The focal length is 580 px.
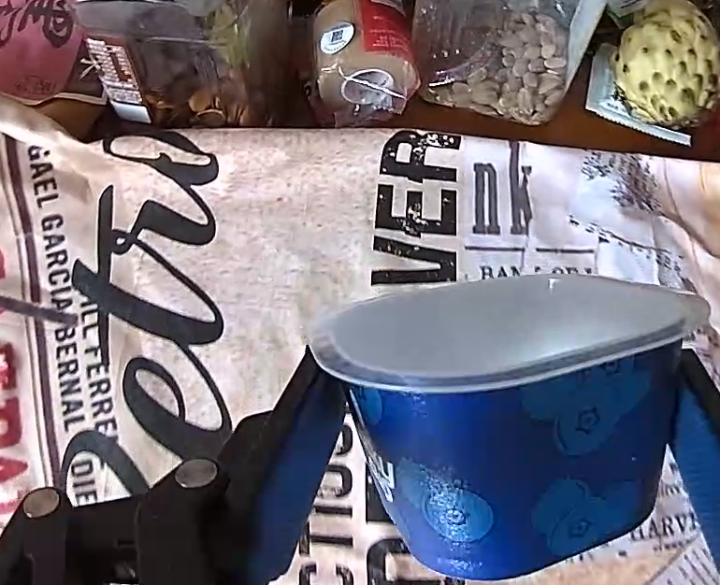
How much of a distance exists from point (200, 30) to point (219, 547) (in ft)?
0.696

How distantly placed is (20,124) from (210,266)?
0.392 ft

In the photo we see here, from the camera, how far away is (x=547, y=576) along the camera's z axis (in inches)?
8.61

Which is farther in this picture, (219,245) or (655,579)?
(219,245)

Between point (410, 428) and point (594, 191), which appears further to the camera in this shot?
point (594, 191)

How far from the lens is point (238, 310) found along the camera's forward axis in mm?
267

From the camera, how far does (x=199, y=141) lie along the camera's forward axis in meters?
0.254

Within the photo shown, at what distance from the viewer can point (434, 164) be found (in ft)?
0.962

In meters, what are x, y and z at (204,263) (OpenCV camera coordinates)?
(-0.077, -0.013, 0.276)

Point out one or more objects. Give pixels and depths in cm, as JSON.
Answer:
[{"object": "custard apple", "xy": [665, 61], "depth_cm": 26.5}, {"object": "newspaper-print tablecloth", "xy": [221, 220], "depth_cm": 28.3}, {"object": "blue plastic cup", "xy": [515, 453], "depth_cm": 9.0}]

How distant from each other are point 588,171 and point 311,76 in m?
0.159

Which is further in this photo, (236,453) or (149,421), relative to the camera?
(149,421)

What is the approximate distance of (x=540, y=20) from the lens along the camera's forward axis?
0.800 feet

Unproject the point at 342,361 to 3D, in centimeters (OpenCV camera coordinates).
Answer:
(-0.3, 1.3, 10.6)

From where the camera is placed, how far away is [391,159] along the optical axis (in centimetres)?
29.3

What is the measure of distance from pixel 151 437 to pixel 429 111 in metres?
0.225

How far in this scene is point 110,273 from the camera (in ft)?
0.896

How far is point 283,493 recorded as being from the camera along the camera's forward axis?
9.0 centimetres
